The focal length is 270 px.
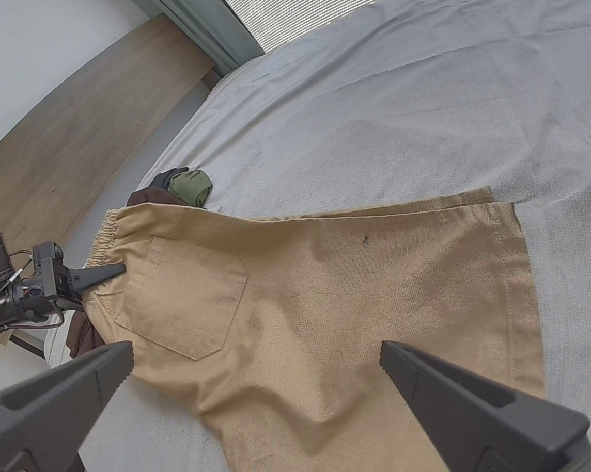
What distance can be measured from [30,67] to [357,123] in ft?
3.81

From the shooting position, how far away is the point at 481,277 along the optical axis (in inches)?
7.12

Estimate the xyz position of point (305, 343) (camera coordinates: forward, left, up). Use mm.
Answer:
(233, -10, -96)

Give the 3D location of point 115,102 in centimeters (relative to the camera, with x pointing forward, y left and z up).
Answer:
(80.9, 68.5, 51.1)

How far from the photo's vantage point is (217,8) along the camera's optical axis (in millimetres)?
898

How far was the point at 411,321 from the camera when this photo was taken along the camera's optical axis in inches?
7.90

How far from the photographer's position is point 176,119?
1036mm

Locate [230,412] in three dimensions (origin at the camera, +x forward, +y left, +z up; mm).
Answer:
(220, 55, -165)

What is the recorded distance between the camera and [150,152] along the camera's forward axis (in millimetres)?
942

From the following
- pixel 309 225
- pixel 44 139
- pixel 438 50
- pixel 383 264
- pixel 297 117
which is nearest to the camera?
pixel 383 264

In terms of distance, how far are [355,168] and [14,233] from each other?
0.96 metres

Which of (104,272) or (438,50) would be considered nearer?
(104,272)

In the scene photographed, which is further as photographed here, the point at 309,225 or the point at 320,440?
the point at 309,225

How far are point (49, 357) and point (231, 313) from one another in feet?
2.37

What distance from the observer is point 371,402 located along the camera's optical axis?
0.597 ft

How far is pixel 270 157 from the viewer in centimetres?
45.9

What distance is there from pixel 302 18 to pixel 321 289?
1219mm

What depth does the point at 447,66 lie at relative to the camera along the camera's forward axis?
1.097ft

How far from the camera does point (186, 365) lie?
0.25 m

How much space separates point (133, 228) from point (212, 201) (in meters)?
0.20

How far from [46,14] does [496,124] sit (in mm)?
1464

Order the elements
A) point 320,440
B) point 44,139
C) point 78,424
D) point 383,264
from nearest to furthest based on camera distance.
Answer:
1. point 78,424
2. point 320,440
3. point 383,264
4. point 44,139
